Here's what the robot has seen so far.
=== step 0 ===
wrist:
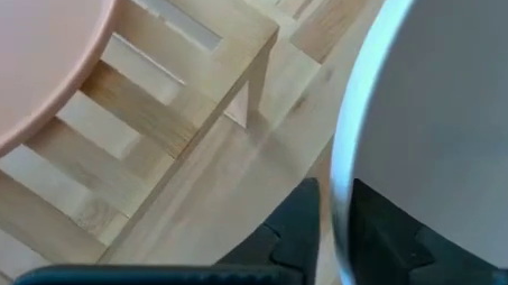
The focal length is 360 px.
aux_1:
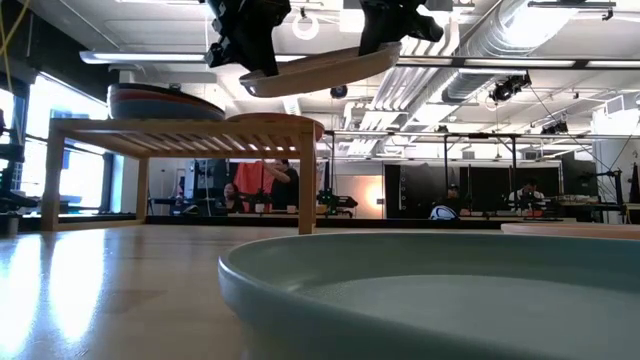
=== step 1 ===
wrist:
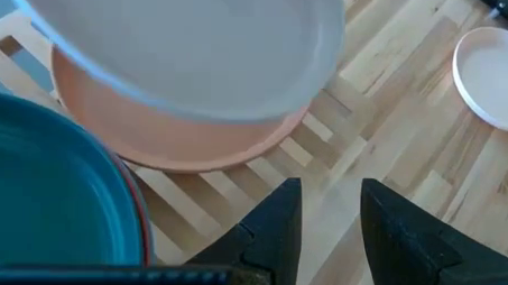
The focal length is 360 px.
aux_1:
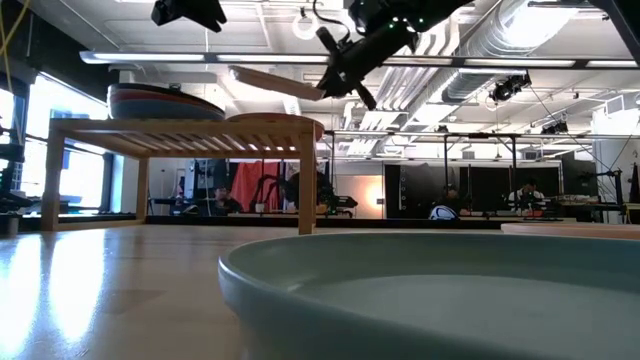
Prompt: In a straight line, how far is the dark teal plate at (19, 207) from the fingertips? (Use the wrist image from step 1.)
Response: 175 millimetres.

